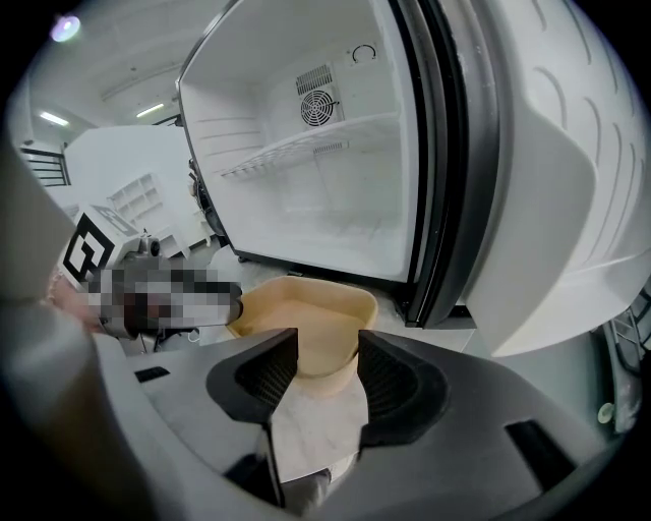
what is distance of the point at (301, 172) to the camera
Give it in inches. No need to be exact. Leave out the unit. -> 15
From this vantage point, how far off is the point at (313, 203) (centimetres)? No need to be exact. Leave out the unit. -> 41
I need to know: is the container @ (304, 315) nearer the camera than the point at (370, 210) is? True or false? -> true
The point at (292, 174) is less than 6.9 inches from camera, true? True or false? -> false
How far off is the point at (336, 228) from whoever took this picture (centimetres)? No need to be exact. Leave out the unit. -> 30
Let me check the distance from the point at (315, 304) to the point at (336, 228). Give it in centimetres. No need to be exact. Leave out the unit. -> 16
